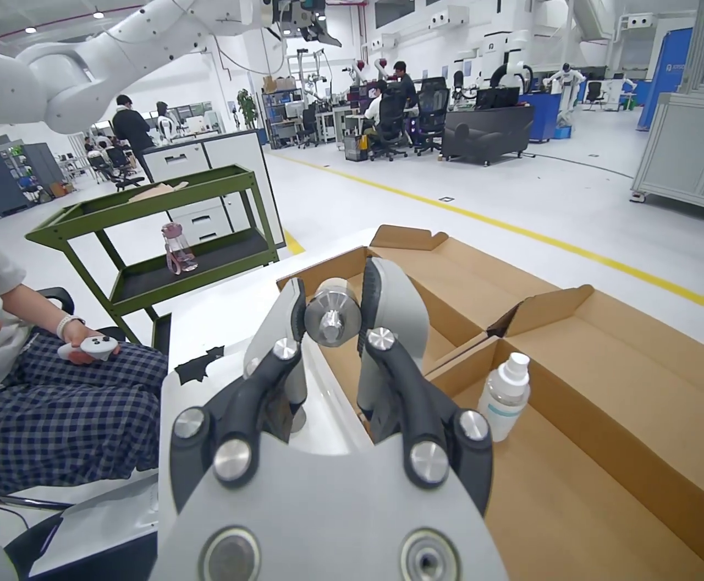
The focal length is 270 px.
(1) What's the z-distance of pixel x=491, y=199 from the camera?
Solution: I'd estimate 246 centimetres.
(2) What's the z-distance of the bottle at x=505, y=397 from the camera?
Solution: I'd estimate 24 centimetres.
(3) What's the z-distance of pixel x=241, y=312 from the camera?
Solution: I'd estimate 58 centimetres.
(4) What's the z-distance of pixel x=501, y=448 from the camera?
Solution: I'd estimate 29 centimetres.
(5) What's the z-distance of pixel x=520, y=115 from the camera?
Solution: I'd estimate 323 centimetres.
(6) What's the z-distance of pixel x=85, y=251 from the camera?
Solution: I'd estimate 282 centimetres.
